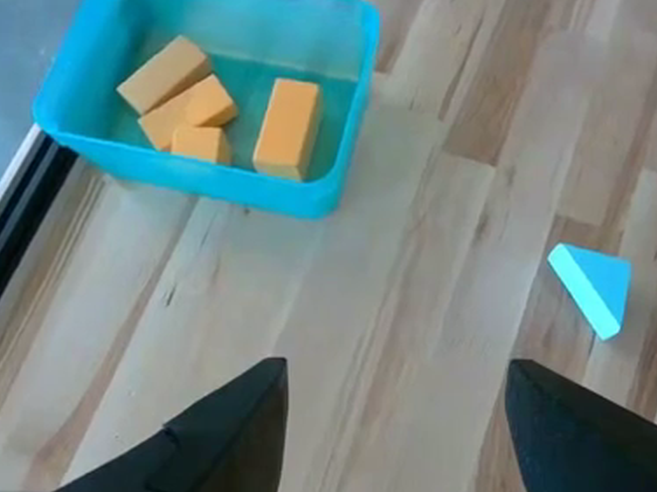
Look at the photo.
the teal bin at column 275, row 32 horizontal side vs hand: left
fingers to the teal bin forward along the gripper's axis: 13 inches
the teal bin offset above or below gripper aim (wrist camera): up: 4 inches
